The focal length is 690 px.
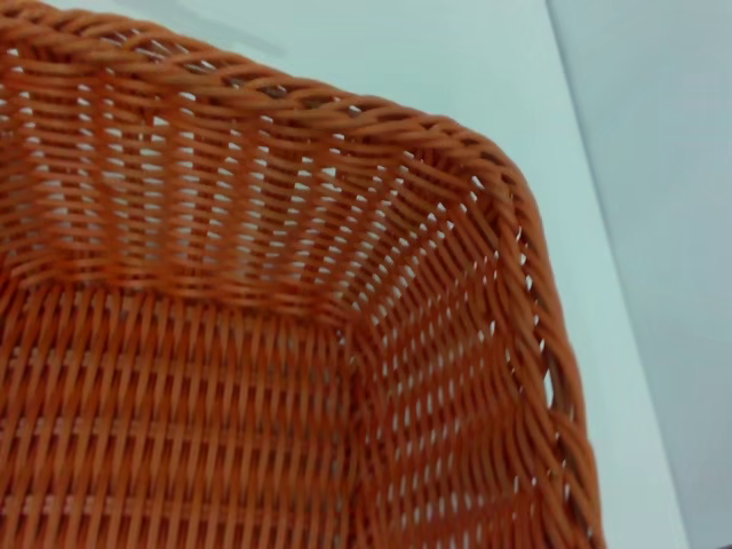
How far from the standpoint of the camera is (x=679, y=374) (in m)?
0.317

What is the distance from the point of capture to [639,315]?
13.69 inches

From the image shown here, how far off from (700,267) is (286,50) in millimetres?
227

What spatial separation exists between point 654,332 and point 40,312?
268 mm

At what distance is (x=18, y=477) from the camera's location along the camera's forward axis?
206 mm

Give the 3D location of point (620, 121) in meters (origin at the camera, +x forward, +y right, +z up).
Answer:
(0.389, 0.138, 0.086)

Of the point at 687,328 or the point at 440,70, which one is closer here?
the point at 687,328

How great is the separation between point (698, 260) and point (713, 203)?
0.026 m

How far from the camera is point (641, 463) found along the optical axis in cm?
30.9

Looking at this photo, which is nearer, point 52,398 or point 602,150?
point 52,398

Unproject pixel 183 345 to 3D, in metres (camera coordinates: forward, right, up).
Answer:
(0.248, -0.068, -0.025)

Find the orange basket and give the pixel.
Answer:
(228, 286)

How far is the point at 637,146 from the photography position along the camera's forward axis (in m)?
0.371

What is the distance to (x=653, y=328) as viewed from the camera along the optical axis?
338mm

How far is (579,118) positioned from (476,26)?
0.087m

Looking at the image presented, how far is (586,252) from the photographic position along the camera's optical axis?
36.9 centimetres

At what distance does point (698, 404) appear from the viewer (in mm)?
304
